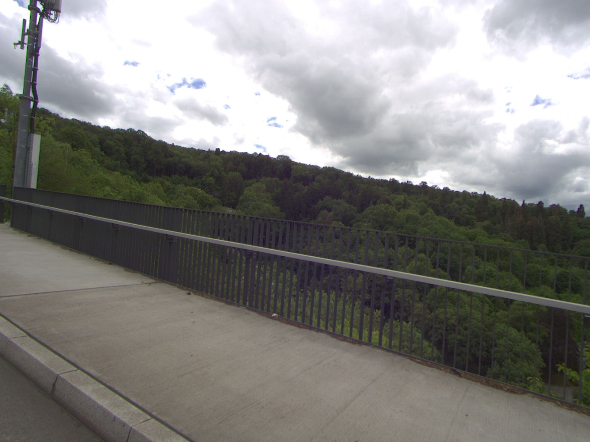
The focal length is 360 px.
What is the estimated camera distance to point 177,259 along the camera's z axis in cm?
641

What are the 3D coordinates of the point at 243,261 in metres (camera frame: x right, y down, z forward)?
(-0.77, 0.58, 5.47)

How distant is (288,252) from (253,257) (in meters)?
0.62

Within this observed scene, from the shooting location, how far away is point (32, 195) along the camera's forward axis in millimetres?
11100

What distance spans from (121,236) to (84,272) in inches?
41.0

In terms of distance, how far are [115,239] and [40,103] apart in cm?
880

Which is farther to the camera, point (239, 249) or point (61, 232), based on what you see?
point (61, 232)

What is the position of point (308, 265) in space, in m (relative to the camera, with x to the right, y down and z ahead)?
(0.18, 0.56, 4.83)

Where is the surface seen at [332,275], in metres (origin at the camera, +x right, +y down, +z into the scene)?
(0.47, 0.66, 4.55)

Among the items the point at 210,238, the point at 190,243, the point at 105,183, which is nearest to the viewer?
the point at 210,238

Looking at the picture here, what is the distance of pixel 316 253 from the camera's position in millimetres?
4692

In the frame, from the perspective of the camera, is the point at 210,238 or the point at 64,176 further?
the point at 64,176

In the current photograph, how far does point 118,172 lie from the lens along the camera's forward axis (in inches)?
3024

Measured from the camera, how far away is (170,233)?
628cm

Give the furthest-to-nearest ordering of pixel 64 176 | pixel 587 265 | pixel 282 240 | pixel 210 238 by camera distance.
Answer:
pixel 64 176, pixel 210 238, pixel 282 240, pixel 587 265

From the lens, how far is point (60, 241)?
9433 mm

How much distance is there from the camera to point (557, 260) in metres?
3.24

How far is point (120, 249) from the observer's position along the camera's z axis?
24.8 feet

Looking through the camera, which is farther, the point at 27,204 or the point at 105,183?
the point at 105,183

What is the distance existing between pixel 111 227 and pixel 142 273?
4.31 ft

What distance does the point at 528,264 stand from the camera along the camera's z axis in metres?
3.38

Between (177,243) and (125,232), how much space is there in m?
1.72

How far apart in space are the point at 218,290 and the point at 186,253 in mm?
17299
